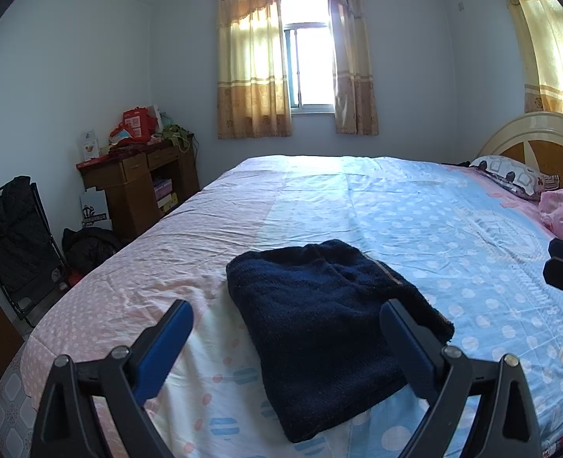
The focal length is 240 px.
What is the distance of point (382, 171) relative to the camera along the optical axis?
1.09m

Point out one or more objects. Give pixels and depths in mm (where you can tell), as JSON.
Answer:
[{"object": "bed sheet", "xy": [448, 222], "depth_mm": 526}, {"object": "headboard", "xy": [546, 136]}, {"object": "cluttered wooden desk", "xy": [135, 179], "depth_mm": 1544}, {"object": "black folding chair", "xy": [14, 238]}, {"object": "dark navy knit garment", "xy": [331, 332], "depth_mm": 208}]

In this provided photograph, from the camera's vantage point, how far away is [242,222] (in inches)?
24.90

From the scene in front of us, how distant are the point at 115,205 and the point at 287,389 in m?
1.91

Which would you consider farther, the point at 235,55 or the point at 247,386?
the point at 235,55

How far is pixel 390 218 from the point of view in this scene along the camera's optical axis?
576 millimetres

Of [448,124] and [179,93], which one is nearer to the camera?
[448,124]

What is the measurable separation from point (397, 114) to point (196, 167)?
2165 mm

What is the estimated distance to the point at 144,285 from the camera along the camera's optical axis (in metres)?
0.40

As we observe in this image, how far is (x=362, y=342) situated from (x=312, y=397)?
0.235ft

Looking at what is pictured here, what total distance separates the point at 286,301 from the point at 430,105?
98.08 inches

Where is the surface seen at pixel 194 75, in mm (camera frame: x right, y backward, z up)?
(-925, -2046, 1640)

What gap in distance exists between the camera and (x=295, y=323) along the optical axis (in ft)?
0.72

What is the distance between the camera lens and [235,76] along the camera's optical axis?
1969mm

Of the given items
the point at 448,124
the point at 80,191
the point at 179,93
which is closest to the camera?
the point at 80,191

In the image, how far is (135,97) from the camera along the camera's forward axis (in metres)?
1.94

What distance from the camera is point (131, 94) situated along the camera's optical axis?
188.2cm

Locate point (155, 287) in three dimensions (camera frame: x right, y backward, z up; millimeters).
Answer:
(-236, -394, -107)
